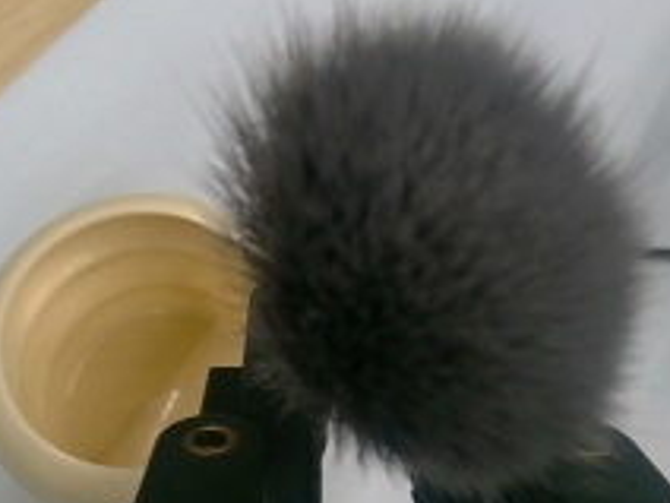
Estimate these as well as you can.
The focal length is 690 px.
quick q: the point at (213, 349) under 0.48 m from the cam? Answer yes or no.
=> Yes
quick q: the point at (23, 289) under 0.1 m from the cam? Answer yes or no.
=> No
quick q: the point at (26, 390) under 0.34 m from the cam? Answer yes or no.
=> Yes
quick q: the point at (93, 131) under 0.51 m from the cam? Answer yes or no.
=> Yes
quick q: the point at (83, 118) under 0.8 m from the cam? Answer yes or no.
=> Yes
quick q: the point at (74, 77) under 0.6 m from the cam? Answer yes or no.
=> Yes
